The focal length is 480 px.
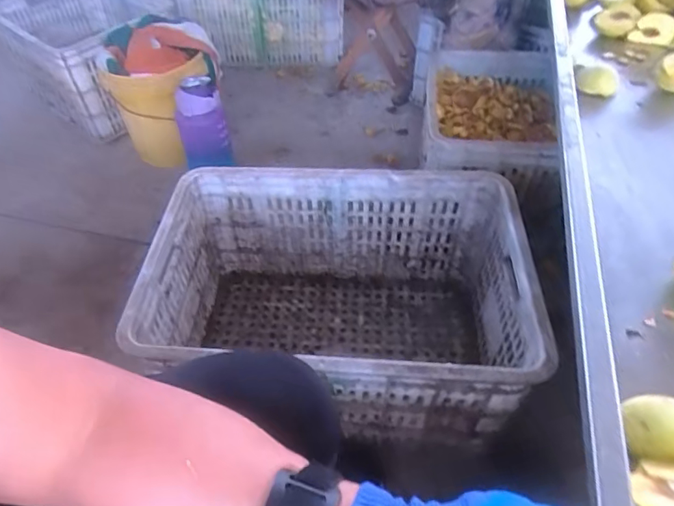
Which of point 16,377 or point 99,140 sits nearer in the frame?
point 16,377

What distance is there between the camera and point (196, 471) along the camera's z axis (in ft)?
0.855

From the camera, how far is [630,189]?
0.598 m

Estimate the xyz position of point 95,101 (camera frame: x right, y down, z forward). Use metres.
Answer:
(-0.660, -0.415, 1.275)

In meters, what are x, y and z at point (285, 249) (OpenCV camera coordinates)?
(-0.103, -0.007, 0.953)

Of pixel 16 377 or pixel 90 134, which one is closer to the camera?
pixel 16 377

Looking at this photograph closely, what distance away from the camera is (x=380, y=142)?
1432 mm

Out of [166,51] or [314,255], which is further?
[166,51]

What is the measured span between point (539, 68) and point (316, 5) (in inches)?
26.39

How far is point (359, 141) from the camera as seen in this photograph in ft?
4.700

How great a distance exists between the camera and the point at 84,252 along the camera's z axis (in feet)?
3.680

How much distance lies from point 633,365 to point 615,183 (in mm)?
244

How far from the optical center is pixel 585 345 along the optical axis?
406 mm

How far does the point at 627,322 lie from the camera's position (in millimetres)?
470

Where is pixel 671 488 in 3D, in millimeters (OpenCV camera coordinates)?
(226, 160, 345)

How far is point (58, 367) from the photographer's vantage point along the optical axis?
0.887 feet

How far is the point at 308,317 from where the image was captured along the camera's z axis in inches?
36.86

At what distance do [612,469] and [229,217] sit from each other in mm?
701

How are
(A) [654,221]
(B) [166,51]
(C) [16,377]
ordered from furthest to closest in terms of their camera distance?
1. (B) [166,51]
2. (A) [654,221]
3. (C) [16,377]

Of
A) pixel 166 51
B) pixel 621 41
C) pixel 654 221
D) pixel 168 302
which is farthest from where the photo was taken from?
pixel 166 51

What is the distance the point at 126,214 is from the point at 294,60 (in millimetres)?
884

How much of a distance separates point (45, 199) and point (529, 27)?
1.290 metres

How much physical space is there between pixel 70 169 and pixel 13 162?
27.2cm
